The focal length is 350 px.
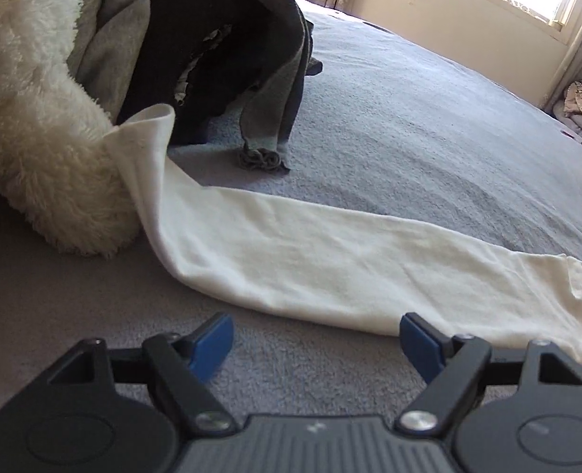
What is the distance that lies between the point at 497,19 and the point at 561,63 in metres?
0.51

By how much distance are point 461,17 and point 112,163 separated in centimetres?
243.0

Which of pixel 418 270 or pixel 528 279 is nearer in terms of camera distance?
pixel 418 270

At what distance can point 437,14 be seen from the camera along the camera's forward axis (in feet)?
5.98

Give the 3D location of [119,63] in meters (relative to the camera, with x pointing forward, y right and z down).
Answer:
(0.173, -0.104, -0.101)

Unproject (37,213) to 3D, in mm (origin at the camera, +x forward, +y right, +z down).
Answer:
(142, -127, -11)

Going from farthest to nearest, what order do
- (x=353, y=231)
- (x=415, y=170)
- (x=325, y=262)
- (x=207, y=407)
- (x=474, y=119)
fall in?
(x=474, y=119) > (x=415, y=170) > (x=353, y=231) > (x=325, y=262) > (x=207, y=407)

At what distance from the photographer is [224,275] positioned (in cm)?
17.7

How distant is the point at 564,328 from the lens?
0.21 meters

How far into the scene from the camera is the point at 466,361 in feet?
0.27

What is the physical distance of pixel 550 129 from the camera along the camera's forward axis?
2.873 ft

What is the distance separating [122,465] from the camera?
4.5 cm

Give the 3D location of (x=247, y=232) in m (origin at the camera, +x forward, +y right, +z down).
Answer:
(0.211, -0.026, -0.002)

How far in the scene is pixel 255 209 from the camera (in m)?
0.23

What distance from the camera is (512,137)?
574 millimetres

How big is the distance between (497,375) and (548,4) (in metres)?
2.71

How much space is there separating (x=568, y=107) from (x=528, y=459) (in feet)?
7.38

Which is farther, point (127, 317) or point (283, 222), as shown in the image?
point (283, 222)

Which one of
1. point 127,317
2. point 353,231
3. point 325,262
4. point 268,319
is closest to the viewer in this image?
point 127,317

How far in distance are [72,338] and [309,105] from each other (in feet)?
1.11

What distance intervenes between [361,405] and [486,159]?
40.5cm

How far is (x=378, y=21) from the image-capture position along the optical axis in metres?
2.02

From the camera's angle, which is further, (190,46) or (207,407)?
(190,46)
